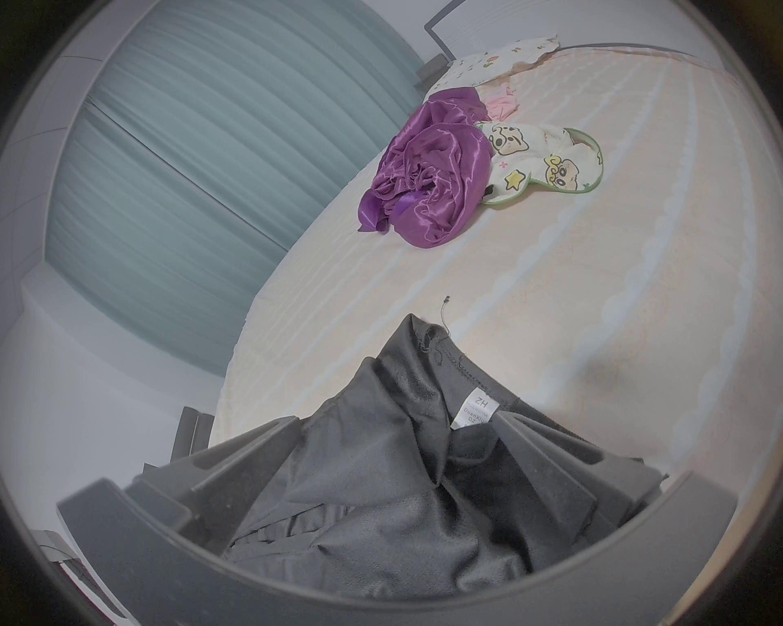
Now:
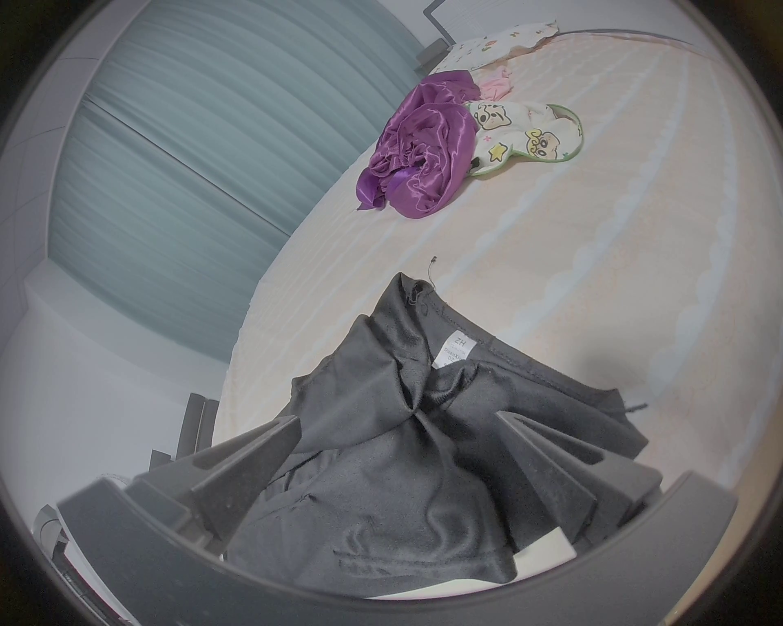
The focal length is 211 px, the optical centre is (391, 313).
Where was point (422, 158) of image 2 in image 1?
[431, 182]
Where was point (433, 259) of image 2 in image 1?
[446, 299]
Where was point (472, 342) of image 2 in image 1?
[495, 404]
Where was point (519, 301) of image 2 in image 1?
[545, 359]
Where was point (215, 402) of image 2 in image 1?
[210, 417]
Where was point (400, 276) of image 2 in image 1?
[411, 319]
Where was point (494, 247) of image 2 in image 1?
[515, 291]
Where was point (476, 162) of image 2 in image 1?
[490, 189]
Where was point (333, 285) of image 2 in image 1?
[334, 314]
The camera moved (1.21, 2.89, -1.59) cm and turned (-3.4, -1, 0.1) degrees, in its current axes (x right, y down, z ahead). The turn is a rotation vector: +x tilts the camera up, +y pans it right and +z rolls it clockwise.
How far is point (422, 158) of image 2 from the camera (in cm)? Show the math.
Same point in image 1: (431, 182)
Lens distortion: too large to triangulate
Depth ≈ 24.9 cm
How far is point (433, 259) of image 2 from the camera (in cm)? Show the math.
Same point in image 1: (446, 299)
Lens distortion: small
With the camera's turn undone = (446, 299) rotated by (3.4, 1, -0.1) degrees = (450, 286)
Shift in y = 286 − 259 = 27 px
Pixels from centre = 286 − 313 = -27 px
Depth = (focal length × move down − pixels from centre × move ahead) / shift = (211 × 2.89 − (-27) × (-1.59)) / 27 = (609.79 − 42.93) / 27 = 566.86 / 27 = 21.0 cm
